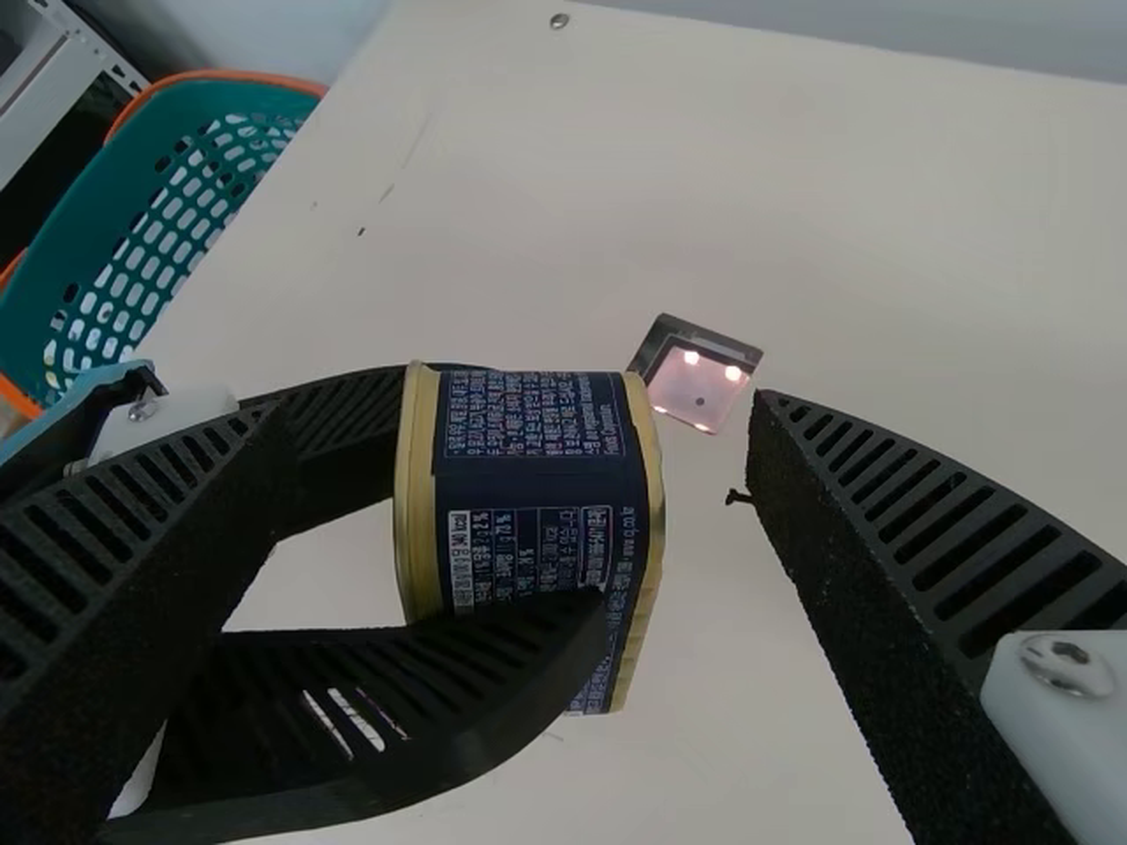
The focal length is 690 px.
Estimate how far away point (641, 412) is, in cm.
14.1
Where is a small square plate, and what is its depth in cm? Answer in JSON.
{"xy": [699, 379], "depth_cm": 36.3}
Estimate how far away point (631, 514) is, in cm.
12.7
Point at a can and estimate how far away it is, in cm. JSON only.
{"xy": [536, 476], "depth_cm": 12.8}
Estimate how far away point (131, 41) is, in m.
1.230
